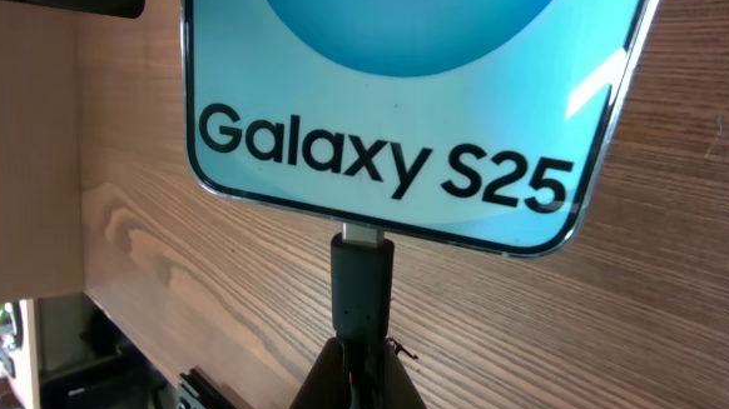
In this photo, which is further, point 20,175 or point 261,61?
point 20,175

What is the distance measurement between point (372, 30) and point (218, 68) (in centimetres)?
2.8

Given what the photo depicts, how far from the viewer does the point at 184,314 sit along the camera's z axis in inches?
19.72

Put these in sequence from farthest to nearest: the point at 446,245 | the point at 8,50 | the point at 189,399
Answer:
the point at 8,50 → the point at 189,399 → the point at 446,245

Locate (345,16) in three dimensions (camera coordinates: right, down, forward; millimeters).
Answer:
(-3, -29, 63)

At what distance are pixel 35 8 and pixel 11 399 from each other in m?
1.91

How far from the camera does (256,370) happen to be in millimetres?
415

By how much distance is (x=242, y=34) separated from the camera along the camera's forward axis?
0.07 metres

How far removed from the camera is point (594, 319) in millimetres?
213

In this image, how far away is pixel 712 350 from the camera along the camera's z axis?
184mm

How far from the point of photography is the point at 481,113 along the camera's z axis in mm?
62

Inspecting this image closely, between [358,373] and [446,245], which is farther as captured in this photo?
[446,245]

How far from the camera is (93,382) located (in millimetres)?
2068

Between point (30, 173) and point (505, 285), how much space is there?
2.463 ft

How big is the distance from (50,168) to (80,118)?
3.86 inches

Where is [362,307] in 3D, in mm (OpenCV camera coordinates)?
(0, 22, 85)

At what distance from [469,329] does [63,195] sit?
730 mm

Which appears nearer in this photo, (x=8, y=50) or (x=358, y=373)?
(x=358, y=373)

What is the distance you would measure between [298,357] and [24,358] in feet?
6.03

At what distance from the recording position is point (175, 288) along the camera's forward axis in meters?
0.51

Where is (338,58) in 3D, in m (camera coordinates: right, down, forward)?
(-0.004, -0.024, 0.065)

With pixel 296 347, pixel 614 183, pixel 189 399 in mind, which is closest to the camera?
pixel 614 183

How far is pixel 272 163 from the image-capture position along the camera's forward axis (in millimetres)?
73
